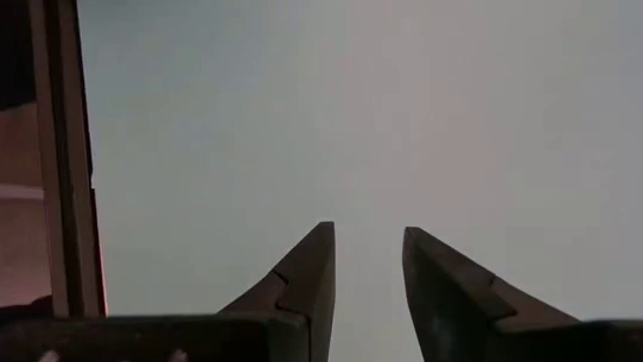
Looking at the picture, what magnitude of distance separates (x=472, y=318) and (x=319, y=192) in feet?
0.434

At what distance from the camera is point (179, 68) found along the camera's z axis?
0.636 feet

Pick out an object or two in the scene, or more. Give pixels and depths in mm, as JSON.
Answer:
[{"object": "metal rail", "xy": [61, 139], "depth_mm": 187}]

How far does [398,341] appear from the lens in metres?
0.190

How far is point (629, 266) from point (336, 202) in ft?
0.540

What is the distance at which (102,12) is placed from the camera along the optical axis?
19.3 cm

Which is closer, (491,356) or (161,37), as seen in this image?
(491,356)

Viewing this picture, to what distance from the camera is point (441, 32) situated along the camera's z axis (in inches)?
8.13

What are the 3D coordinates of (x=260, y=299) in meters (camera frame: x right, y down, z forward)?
(-0.010, 0.019, 0.063)

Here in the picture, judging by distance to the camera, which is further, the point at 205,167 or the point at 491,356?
the point at 205,167

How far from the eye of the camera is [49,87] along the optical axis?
188 millimetres

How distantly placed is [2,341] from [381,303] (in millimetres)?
173

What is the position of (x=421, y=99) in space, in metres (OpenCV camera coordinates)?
(0.054, -0.044, 0.202)

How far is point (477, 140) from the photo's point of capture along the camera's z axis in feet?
0.664

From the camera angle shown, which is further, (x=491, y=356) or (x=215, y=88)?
(x=215, y=88)

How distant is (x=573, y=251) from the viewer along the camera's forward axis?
20.1 cm

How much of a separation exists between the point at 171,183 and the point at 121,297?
0.189 ft

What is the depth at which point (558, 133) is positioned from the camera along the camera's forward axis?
0.676 feet
